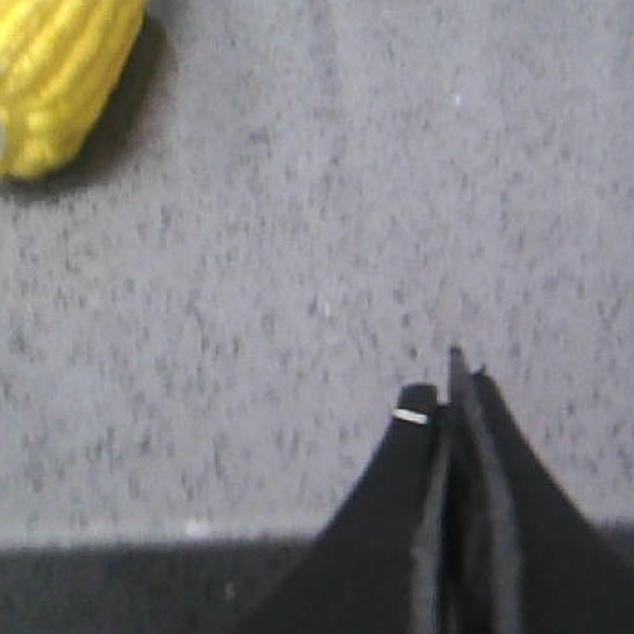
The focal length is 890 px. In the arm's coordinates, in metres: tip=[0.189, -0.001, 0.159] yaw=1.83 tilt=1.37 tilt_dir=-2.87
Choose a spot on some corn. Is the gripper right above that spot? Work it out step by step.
Corn: pixel (13, 73)
Where the gripper would land: below the picture
Gap right in the picture: about -0.119 m
Gap up in the picture: about 0.148 m
Picture right, in the arm's axes = (cos(yaw), sin(yaw)) = (cos(1.83), sin(1.83)) = (-0.256, 0.967)
Picture up, in the arm's axes = (-sin(yaw), cos(yaw)) = (-0.967, -0.256)
Move = gap right * picture right + gap up * picture up = -0.119 * (-0.256, 0.967) + 0.148 * (-0.967, -0.256) = (-0.113, -0.153) m
Goal = tip + move = (0.189, -0.001) + (-0.113, -0.153) = (0.076, -0.154) m
Distance to move = sqrt((-0.113)^2 + (-0.153)^2) = 0.190 m
Lined up (within 0.02 m)? 0.190 >= 0.02, so no
